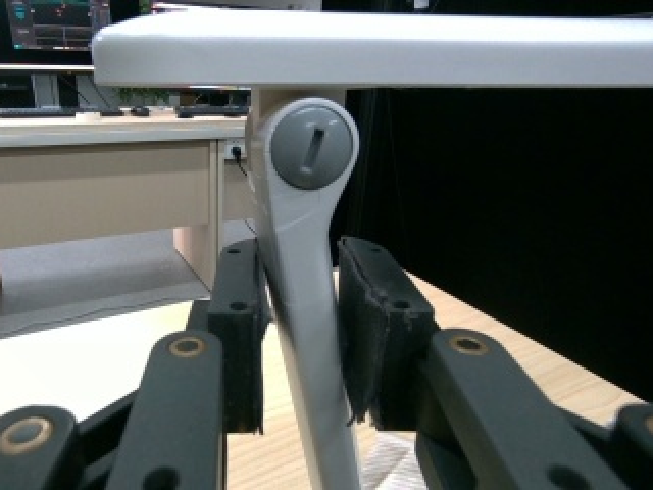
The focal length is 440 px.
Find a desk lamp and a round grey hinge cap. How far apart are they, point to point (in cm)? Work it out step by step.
Desk lamp: pixel (303, 56), depth ≈ 6.2 cm
Round grey hinge cap: pixel (311, 137), depth ≈ 7.3 cm
Offset across the image ≈ 0.9 cm
Depth offset = 7.3 - 6.2 = 1.1 cm
Distance = √(offset across the image² + depth offset²) = √(0.9² + 1.1²) = 1.4 cm
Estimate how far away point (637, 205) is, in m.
0.969
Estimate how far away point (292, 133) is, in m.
0.072
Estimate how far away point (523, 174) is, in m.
1.172
